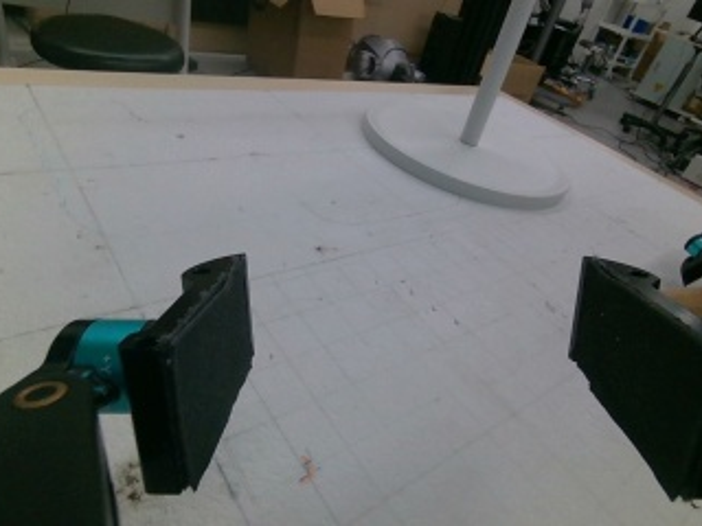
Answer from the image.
**Question:** Estimate the distance between the camera and point (x=240, y=64). Report lengths in cm. A rough figure will do. Number only.
**Answer:** 248

**Question:** For this image, determine the depth of point (x=534, y=209). Report lengths in cm. A rough figure will do. Number only.
**Answer:** 40

**Question:** In this picture, how far from the camera is point (x=514, y=31)? Report lengths in cm. A rough figure will do. Number only.
**Answer:** 40

**Question:** Who is nearer to the camera, point (x=599, y=69) or point (x=104, y=180)?
**Answer:** point (x=104, y=180)

